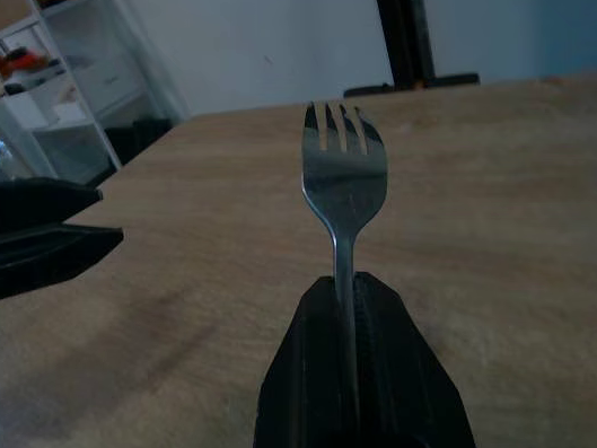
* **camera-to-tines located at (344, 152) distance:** 127 millimeters
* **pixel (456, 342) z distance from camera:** 185 millimeters
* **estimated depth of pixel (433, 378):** 71 millimeters
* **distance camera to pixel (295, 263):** 270 millimeters
